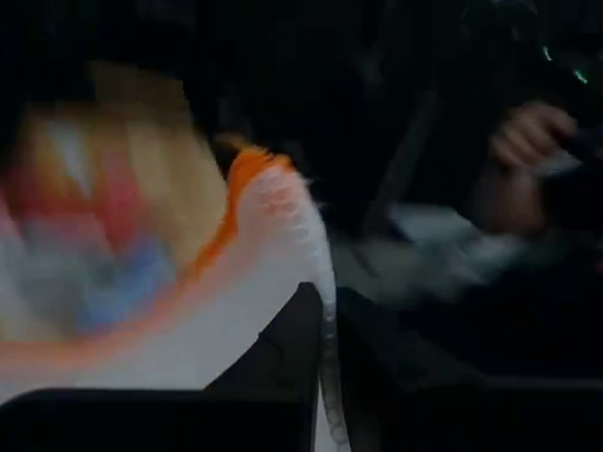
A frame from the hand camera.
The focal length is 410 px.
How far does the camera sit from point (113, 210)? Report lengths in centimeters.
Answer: 41.3 centimeters
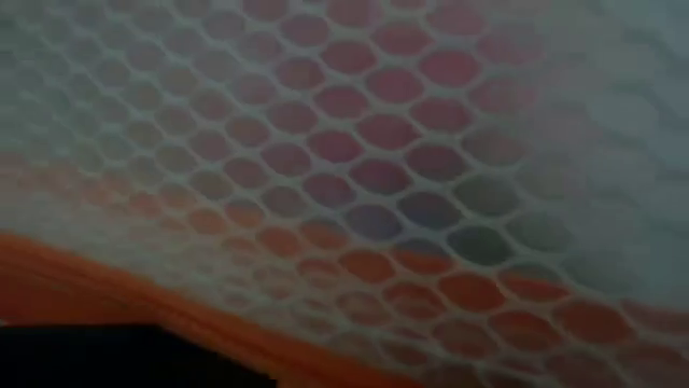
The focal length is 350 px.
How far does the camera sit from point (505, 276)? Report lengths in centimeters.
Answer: 5.7 centimeters
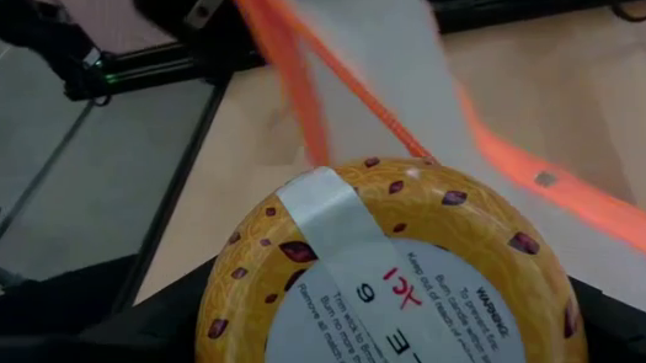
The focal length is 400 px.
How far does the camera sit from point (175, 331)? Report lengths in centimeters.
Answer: 6.2 centimeters
